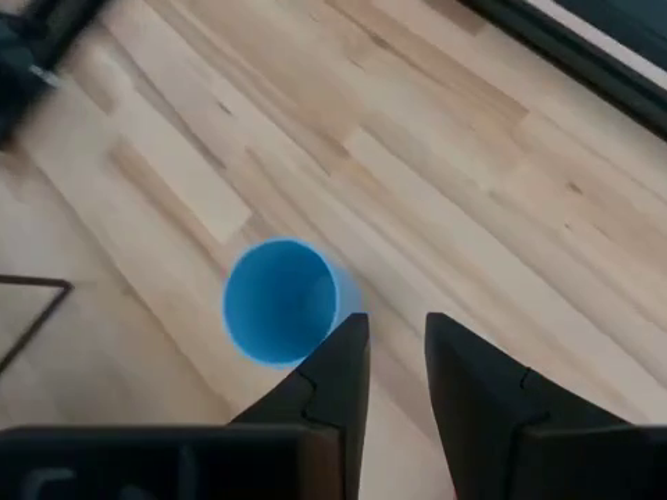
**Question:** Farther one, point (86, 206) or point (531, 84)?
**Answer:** Point (86, 206).

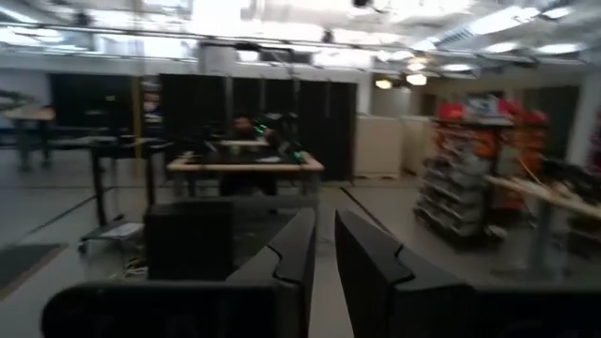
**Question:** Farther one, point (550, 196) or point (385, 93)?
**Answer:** Point (385, 93).

